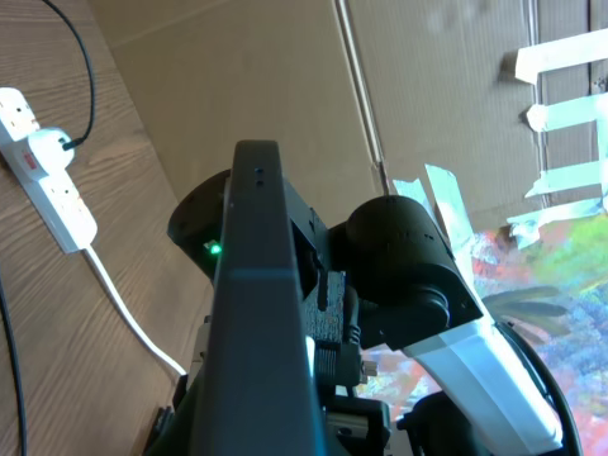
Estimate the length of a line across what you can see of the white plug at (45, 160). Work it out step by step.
True size: about 20.0 cm
Edge pixels: (0, 89), (93, 237)
Size in pixels = sqrt((93 - 0)^2 + (237 - 89)^2) = 175 px
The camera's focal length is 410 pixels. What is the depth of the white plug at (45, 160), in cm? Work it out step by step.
Depth = focal length * true size / size in pixels = 410 * 20.0 / 175 = 46.9 cm
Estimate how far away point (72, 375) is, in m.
0.48
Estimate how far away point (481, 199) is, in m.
0.86
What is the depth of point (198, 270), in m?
0.91
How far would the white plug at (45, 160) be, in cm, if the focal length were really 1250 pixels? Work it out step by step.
Depth = focal length * true size / size in pixels = 1250 * 20.0 / 175 = 142.9 cm
